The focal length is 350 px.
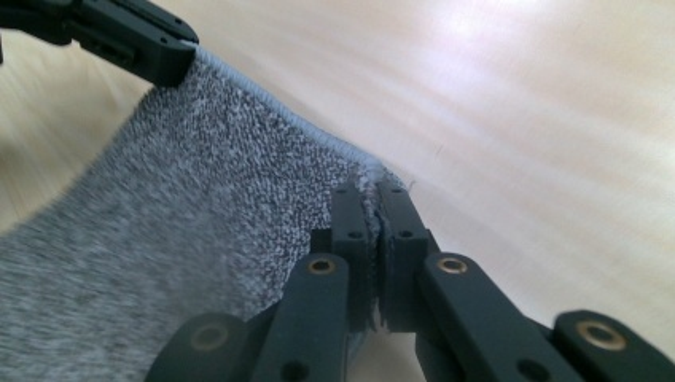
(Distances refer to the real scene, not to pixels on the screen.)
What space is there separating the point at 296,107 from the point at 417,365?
0.425 feet

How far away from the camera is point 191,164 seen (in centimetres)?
13.5

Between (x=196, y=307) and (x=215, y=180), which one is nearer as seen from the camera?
(x=196, y=307)

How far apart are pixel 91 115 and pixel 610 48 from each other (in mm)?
282

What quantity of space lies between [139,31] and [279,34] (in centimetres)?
10.1

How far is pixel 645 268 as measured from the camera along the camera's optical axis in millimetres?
109

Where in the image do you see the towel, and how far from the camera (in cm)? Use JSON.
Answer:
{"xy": [183, 239], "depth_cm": 11.9}

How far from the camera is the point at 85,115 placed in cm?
20.8

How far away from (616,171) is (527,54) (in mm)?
74

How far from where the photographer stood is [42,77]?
0.794 feet

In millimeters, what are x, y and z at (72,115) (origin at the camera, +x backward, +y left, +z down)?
(-210, 162, -47)

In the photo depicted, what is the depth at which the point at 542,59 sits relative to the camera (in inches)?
6.57

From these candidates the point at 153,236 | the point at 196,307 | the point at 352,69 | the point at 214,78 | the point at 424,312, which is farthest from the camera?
the point at 352,69

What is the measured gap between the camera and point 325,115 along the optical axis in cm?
17.2

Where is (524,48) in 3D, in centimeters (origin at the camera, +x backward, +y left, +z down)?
(-17.3, -9.5, -7.2)

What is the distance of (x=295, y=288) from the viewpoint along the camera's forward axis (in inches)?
2.38

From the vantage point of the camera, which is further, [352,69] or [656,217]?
[352,69]

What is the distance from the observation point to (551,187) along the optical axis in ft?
0.43
